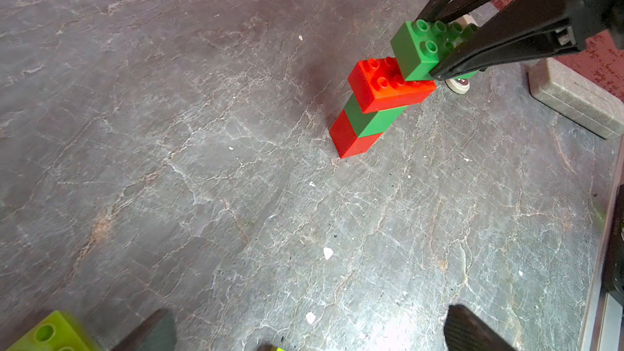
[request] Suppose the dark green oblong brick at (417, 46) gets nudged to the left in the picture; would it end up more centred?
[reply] yes
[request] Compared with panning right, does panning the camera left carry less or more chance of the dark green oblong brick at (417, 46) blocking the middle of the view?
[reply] less
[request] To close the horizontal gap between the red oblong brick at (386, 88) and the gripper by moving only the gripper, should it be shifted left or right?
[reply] right
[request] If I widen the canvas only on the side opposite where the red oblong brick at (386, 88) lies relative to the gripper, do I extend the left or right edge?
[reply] left
